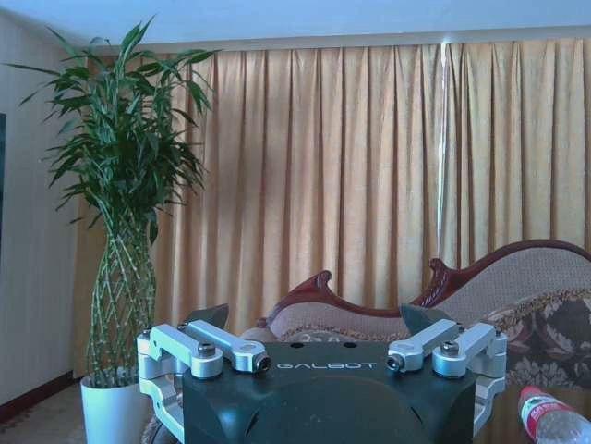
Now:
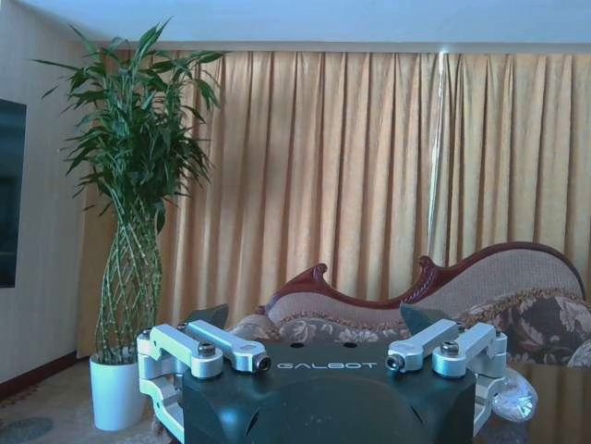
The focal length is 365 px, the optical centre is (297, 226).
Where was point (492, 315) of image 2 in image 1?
[514, 321]
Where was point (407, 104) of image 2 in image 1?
[410, 99]
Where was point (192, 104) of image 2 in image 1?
[183, 108]
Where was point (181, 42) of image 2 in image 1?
[171, 44]
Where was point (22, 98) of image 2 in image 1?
[4, 107]
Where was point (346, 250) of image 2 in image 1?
[351, 254]
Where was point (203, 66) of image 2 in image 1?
[194, 67]
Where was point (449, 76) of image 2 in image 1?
[452, 67]
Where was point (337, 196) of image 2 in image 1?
[339, 198]
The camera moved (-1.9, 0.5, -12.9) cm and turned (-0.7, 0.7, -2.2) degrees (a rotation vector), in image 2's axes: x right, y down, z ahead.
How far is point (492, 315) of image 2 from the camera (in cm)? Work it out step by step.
Match in image 1: (514, 321)
Lens distortion: small
Corrected for the turn = (514, 321) rotated by (0.7, -0.7, 2.2) degrees = (504, 324)
Parallax in x = 504 - 492 = 12 px
Pixels from centre = 504 - 297 = 207 px
Depth = (focal length * move right - pixels from centre * move ahead) / parallax = (365 * (-1.9) - 207 * (-12.9)) / 12 = (-693.5 - (-2670.3)) / 12 = 1976.8 / 12 = 164.7 cm
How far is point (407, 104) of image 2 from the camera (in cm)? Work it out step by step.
Match in image 1: (410, 99)
Lens distortion: small
Corrected for the turn = (410, 99) rotated by (0.7, -0.7, 2.2) degrees = (410, 99)
Parallax in y = 99 - 104 = -5 px, too small to triangulate
Depth by eye ~ 251.1 cm
